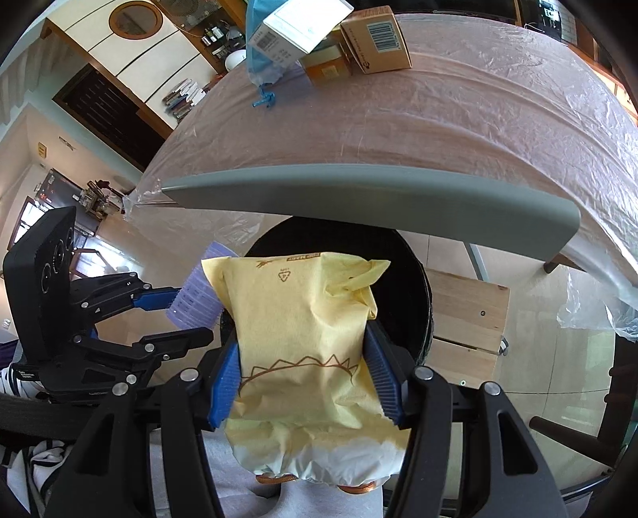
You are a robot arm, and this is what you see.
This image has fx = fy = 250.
- Let me know the depth of the surface at x=412, y=199. I need it in mm. Digits only.
= 91
- the surface at x=325, y=436 further than 66 mm from cam
(Y/N)
= Y
- Tell me how far it is between the surface at x=419, y=81 and the surface at x=325, y=436. I need it in mm. Digits only.
= 244
